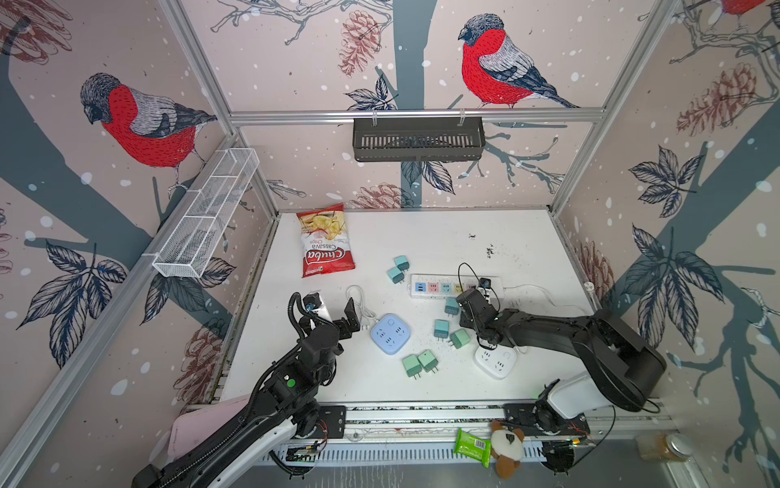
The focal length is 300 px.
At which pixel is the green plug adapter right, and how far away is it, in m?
(429, 362), 0.820 m
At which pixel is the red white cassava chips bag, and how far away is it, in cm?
(326, 248), 106.3 cm
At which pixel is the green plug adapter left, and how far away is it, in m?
(411, 362), 0.835 m
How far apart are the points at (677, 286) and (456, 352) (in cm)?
56.5
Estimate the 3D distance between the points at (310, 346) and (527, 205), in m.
1.070
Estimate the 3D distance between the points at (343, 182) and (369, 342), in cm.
62.3
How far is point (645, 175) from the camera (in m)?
0.781
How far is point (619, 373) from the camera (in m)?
0.439
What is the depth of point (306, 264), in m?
1.029
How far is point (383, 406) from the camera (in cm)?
78.1
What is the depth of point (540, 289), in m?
0.986
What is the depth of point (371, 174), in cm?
115.5
